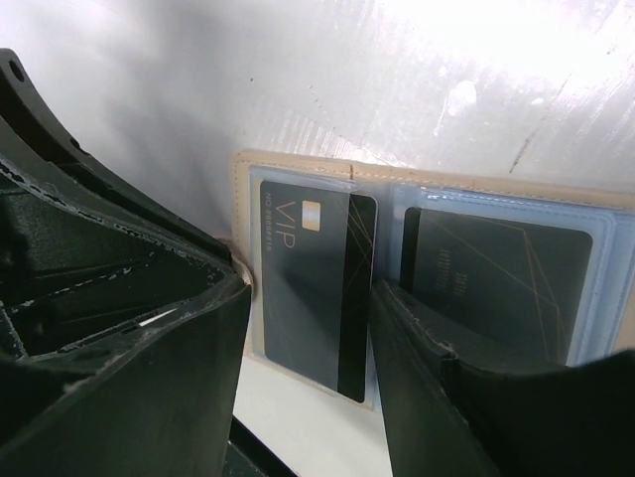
Input: Which way should I jog the tool to line it up with the black card near <506, 278>, left or right?
Output: right
Input: How far back from the lens is the black card near <506, 278>?
Output: approx. 12.5cm
